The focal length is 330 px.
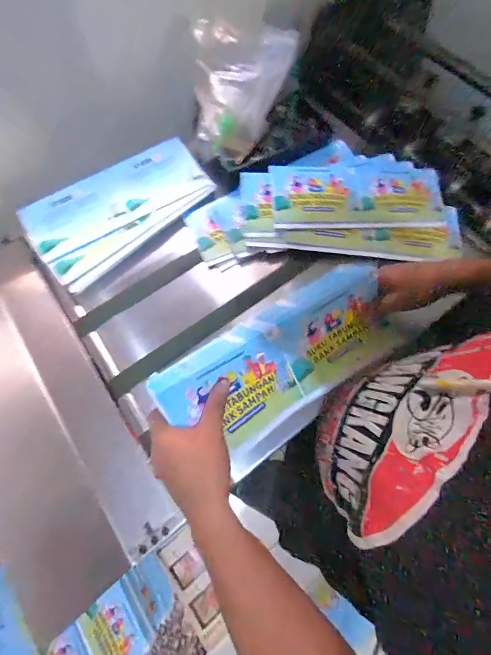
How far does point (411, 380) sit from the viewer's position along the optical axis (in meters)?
0.346

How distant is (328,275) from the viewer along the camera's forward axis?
460 mm

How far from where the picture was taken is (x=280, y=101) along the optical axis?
59.2 centimetres

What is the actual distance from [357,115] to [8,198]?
0.773 m

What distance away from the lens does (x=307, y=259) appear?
55.8cm

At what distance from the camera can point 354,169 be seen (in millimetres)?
590

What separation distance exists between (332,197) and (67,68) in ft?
1.881

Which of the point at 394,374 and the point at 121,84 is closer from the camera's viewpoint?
the point at 394,374

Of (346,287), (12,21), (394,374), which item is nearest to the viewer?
(394,374)

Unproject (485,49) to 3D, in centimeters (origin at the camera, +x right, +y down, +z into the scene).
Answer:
(37.5, -43.6, 50.0)

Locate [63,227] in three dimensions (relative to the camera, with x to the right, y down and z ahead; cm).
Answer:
(-30.1, -16.6, 52.2)

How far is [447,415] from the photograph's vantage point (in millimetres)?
274

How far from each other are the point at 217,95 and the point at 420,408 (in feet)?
1.860

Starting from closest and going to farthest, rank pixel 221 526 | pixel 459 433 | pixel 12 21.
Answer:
1. pixel 459 433
2. pixel 221 526
3. pixel 12 21

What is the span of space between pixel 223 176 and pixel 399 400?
45.2cm

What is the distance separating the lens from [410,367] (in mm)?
368

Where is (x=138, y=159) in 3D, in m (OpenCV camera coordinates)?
(-0.191, -0.301, 0.561)

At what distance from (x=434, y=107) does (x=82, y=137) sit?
725 mm

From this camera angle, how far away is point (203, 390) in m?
0.375

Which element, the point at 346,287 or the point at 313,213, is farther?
the point at 313,213

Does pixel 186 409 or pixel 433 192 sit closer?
pixel 186 409

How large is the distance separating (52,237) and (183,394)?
1.189ft

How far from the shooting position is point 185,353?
1.706 feet
